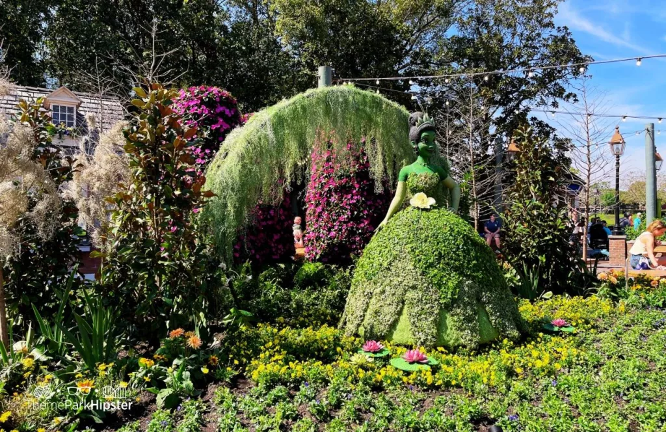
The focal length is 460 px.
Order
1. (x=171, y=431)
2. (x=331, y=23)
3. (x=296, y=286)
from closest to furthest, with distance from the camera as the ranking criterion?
(x=171, y=431)
(x=296, y=286)
(x=331, y=23)

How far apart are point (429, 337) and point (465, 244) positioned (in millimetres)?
834

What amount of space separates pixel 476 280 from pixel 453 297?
0.27 meters

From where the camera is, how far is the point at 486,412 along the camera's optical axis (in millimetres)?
2721

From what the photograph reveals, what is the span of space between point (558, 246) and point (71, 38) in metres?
16.0

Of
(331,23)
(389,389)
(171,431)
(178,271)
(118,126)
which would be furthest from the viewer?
(331,23)

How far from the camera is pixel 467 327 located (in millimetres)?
3670

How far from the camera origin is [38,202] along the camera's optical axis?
149 inches

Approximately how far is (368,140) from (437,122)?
11.6 metres

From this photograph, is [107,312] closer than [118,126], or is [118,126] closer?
[107,312]

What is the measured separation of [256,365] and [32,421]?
1332 millimetres

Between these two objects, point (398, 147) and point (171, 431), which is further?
point (398, 147)

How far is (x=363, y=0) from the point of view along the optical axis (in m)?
15.8

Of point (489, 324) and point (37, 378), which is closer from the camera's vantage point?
point (37, 378)

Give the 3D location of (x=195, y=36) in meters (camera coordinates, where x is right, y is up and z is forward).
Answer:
(-4.80, 6.25, 16.00)

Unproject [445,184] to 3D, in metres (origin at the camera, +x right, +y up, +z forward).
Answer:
(1.11, 0.31, 4.53)

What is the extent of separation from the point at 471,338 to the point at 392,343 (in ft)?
2.08

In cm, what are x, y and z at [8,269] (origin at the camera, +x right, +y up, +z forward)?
(-270, -44, 382)

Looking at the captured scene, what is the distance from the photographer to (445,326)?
3693 mm

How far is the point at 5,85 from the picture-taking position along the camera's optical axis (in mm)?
3473

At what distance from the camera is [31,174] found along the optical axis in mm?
3492

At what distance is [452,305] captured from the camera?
3.68m

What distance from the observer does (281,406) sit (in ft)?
8.94
